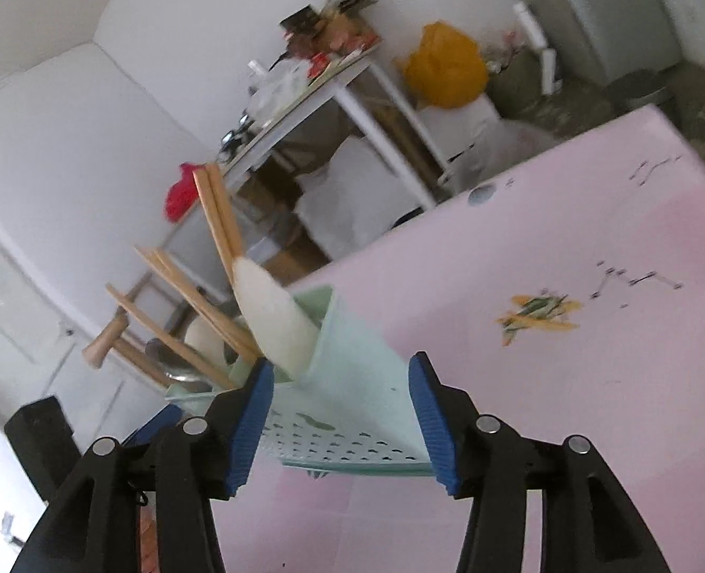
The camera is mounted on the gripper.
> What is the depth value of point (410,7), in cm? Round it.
~132 cm
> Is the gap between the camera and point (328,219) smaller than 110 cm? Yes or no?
no
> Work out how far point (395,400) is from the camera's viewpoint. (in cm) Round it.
~16 cm
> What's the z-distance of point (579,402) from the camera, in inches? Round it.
~6 in
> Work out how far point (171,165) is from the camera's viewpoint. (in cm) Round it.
~207 cm
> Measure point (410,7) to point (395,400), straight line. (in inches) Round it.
~80 in
